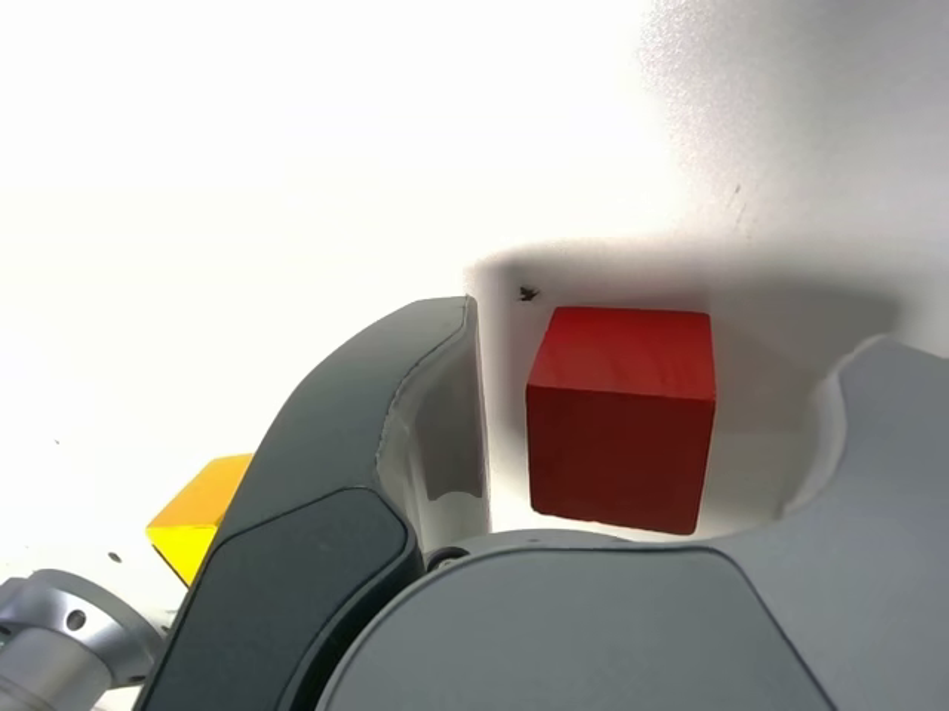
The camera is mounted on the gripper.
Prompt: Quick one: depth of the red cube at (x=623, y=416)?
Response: 121 mm

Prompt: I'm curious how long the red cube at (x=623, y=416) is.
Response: 55 mm

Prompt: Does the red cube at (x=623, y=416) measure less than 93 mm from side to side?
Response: yep

